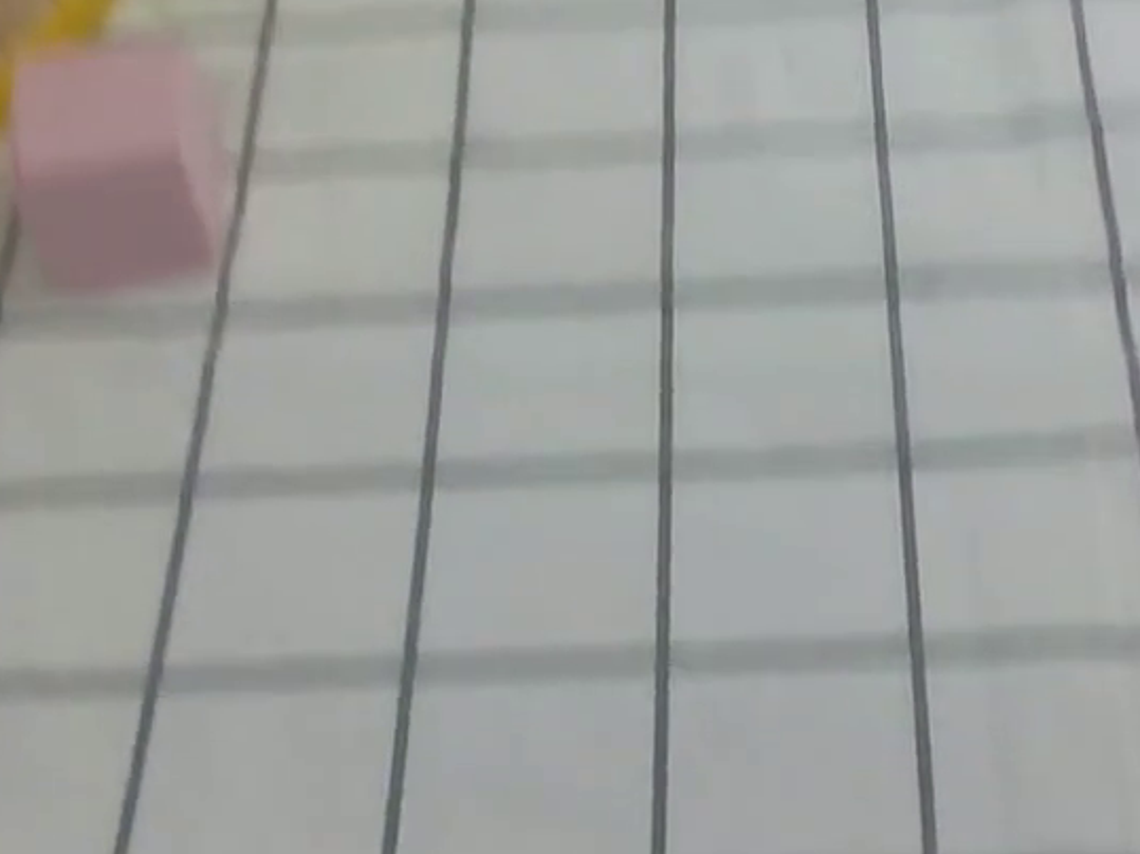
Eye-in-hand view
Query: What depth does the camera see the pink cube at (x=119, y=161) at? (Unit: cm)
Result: 38.8 centimeters from the camera.
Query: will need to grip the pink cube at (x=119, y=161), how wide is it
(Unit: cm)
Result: The pink cube at (x=119, y=161): about 4.4 centimeters.
